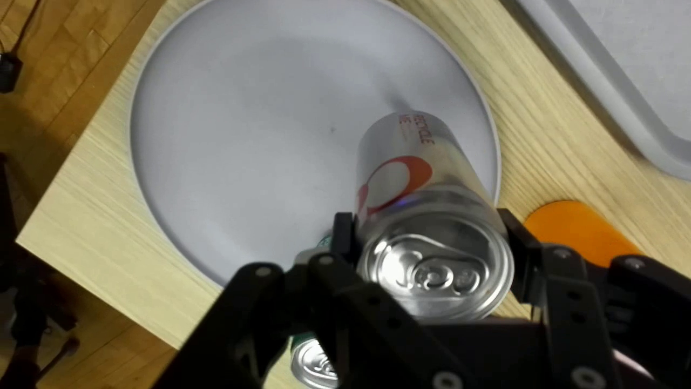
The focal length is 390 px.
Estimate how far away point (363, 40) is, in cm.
24.1
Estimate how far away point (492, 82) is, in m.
0.249
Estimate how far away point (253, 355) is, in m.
0.099
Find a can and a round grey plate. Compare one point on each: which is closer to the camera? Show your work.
Can: at (438, 258), depth ≈ 13.6 cm
Round grey plate: at (274, 74), depth ≈ 25.9 cm
Depths: 13.6 < 25.9
Closer: can
